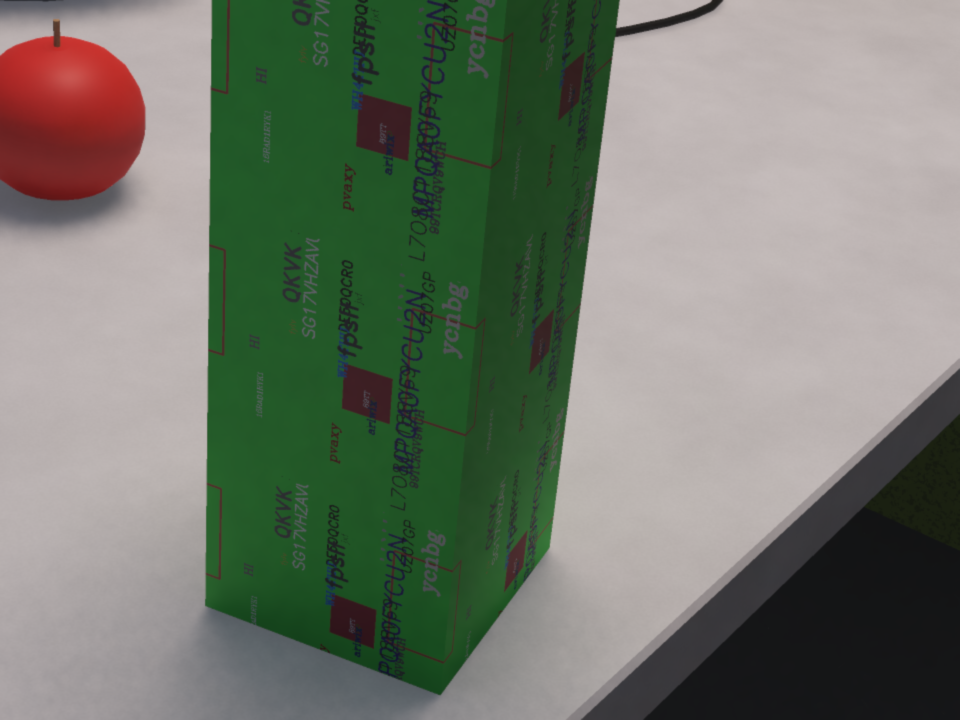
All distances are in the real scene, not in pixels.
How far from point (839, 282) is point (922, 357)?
55 mm

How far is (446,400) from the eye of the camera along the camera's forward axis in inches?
18.83

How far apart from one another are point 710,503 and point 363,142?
0.210 metres

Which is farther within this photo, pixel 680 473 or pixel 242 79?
pixel 680 473

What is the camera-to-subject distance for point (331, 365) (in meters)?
0.489

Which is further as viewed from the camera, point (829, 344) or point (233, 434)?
point (829, 344)

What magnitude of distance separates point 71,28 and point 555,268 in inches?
17.42

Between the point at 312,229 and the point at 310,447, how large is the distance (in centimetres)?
6.3

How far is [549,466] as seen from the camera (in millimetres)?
559

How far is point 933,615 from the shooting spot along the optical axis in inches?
61.60

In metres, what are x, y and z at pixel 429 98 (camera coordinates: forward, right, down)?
(0.440, -0.011, -0.059)

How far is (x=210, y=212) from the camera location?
0.483 m

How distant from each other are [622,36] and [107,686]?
50.1cm

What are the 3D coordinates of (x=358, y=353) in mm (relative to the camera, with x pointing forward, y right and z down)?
(483, -30, -2)

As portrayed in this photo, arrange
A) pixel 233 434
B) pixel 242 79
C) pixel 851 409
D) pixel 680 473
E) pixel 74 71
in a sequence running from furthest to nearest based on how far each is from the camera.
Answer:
pixel 74 71 > pixel 851 409 > pixel 680 473 > pixel 233 434 > pixel 242 79

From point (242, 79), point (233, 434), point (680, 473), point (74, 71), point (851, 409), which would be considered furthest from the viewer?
point (74, 71)

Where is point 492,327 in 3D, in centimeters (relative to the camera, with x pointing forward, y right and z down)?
(47.6, 0.3, -0.8)

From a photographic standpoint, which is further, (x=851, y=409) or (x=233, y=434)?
(x=851, y=409)

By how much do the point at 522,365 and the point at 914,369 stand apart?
233mm

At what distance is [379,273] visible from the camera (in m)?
0.469

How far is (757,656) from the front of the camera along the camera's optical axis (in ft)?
4.934

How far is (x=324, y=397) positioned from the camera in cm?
49.5

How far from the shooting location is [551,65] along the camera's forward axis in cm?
45.9
